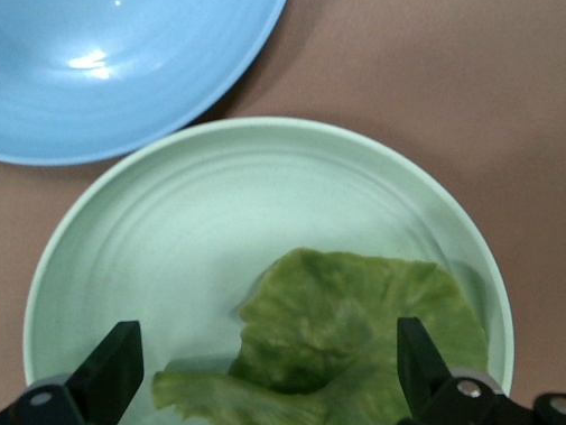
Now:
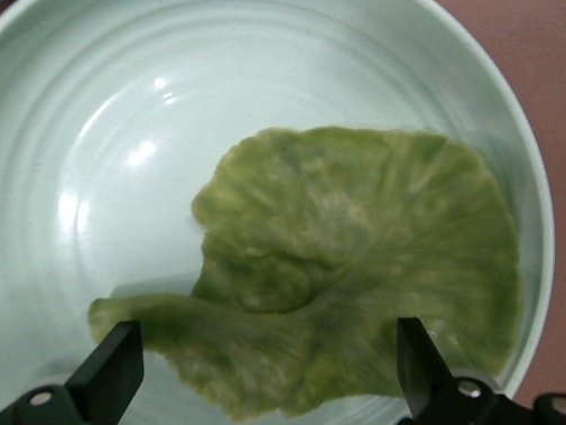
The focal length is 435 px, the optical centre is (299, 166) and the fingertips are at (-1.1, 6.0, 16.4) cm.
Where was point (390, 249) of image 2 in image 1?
[389, 344]
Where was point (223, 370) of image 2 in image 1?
out of view
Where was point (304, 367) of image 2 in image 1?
out of view
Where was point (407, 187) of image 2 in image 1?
[404, 300]
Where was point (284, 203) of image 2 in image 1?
[308, 307]
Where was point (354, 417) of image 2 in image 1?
out of view
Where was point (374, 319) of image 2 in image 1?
[374, 397]
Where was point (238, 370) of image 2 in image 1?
out of view
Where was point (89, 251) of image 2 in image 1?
[150, 332]
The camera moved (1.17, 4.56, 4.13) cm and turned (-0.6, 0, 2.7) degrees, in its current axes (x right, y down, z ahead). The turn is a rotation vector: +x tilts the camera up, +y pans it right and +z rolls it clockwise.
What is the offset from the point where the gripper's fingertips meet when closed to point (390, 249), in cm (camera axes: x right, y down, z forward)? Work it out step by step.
Match in image 1: (389, 344)
Lens distortion: small
Corrected for the turn = (389, 344) rotated by (0.6, 0, -2.7) degrees = (397, 334)
Disparity in y = 334 - 249 = 85 px
Pixels from centre = 334 - 166 = 168 px
Depth = (focal length * move down - pixels from centre * move ahead) / disparity = (435 * 4.56 - 168 * 4.13) / 85 = (1983.6 - 693.84) / 85 = 1289.76 / 85 = 15.2 cm
Right of the camera = (x - centre x) * depth / focal length = (390 - 299) * 15.2 / 435 = 3.2 cm
Down from the camera = (y - centre y) * depth / focal length = (249 - 166) * 15.2 / 435 = 2.9 cm
Offset = (right, down, depth) - fingertips = (3.2, 2.9, 15.2) - (-1.1, 6.0, 16.4) = (4.3, -3.1, -1.2) cm
Between the fingers? no
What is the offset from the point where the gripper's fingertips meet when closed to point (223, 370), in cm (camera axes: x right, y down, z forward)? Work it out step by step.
Match in image 1: out of view, so can't triangulate
Depth ≈ 14.5 cm
Right of the camera = (x - centre x) * depth / focal length = (223 - 299) * 14.5 / 435 = -2.5 cm
Down from the camera = (y - centre y) * depth / focal length = (370 - 166) * 14.5 / 435 = 6.8 cm
Offset = (right, down, depth) - fingertips = (-2.5, 6.8, 14.5) - (-1.1, 6.0, 16.4) = (-1.4, 0.8, -1.9) cm
Between the fingers? yes
